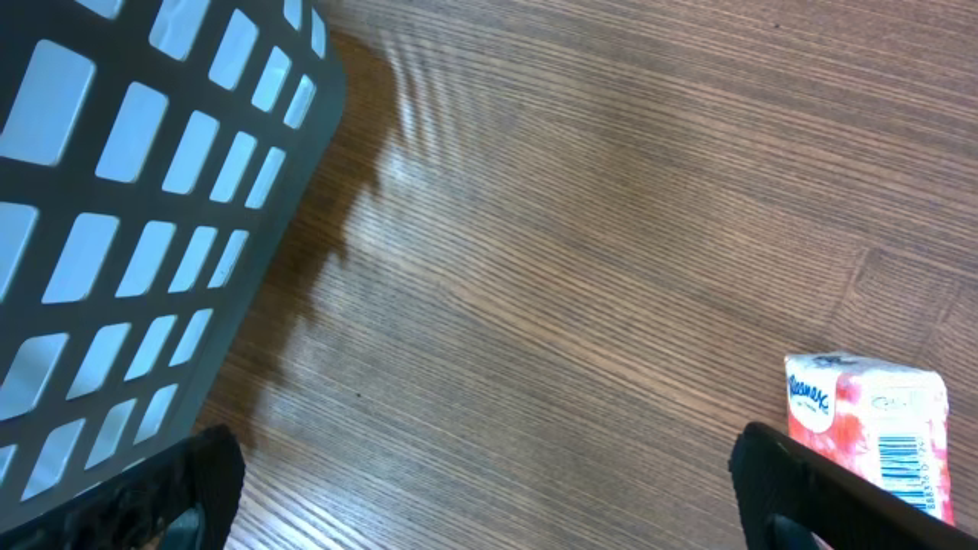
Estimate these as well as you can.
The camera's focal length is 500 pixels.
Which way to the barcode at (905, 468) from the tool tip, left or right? right
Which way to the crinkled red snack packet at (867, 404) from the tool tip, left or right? right
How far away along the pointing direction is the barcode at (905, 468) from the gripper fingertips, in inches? 1.8 inches
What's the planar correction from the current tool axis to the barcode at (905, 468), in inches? 5.3 inches to the right, 2.1 inches down
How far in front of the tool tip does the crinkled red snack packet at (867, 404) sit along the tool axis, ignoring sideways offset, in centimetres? 5.7 centimetres
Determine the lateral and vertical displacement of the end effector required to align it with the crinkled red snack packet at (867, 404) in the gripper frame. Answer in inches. 4.9 inches to the right, 1.5 inches down
